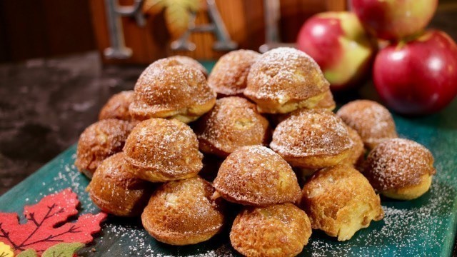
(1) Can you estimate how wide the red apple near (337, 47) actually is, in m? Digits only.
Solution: 0.070
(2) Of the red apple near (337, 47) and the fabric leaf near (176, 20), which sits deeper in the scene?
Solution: fabric leaf
